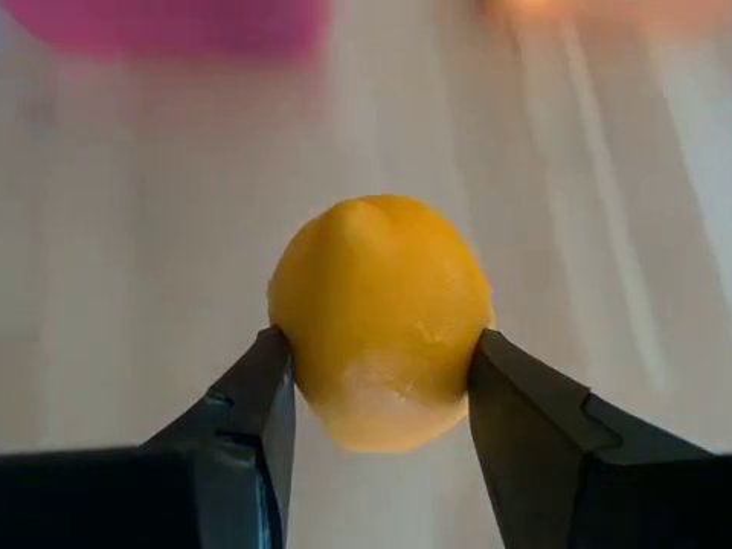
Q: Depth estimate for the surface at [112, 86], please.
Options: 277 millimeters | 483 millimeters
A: 277 millimeters
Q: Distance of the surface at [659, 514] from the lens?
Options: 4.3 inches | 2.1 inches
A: 2.1 inches
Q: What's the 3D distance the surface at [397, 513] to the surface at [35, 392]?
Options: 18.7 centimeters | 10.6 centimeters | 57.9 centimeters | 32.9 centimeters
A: 18.7 centimeters
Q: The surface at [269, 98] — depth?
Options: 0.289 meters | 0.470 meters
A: 0.289 meters
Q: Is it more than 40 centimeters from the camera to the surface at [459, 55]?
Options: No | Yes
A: No
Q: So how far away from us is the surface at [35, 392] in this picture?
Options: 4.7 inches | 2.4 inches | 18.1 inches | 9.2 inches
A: 9.2 inches
